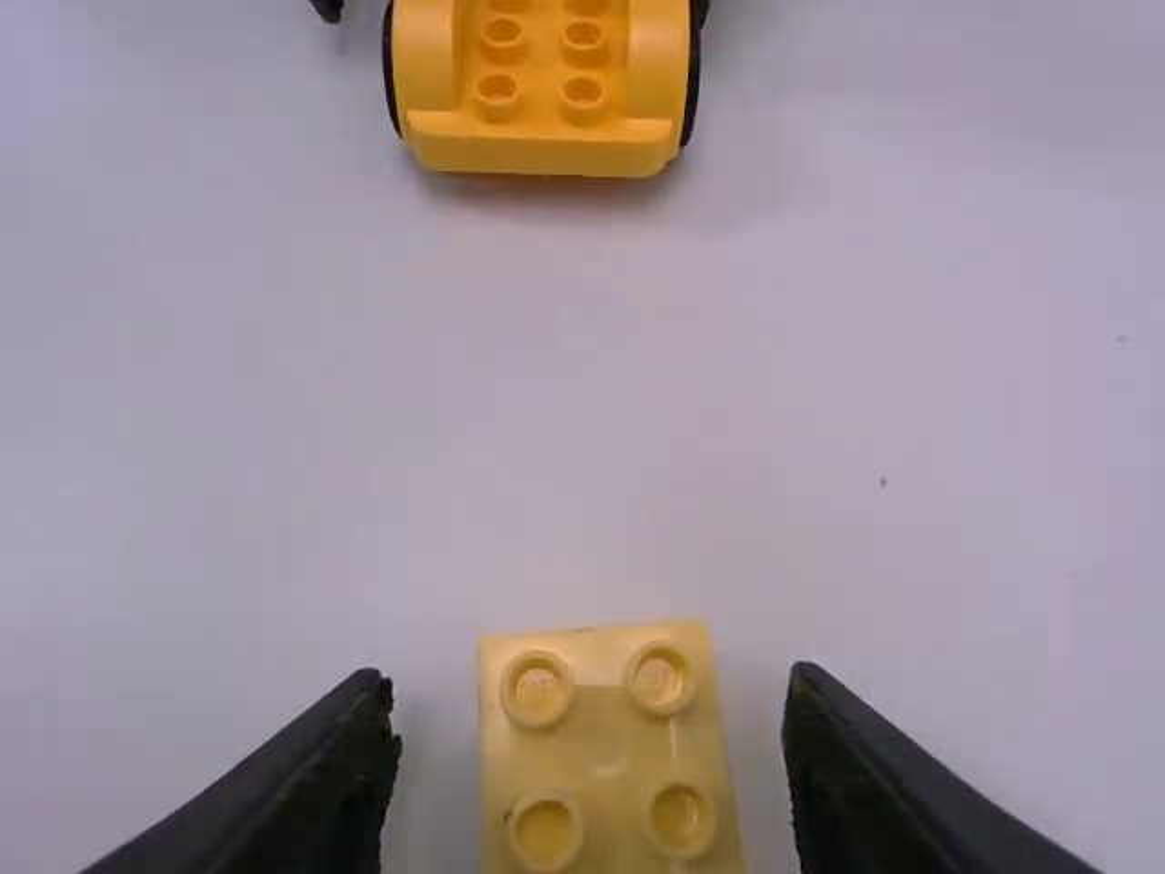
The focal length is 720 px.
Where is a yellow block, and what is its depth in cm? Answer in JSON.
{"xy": [605, 765], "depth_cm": 8.9}
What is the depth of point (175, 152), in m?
0.15
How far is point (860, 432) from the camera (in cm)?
13.1
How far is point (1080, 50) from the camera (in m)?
0.18
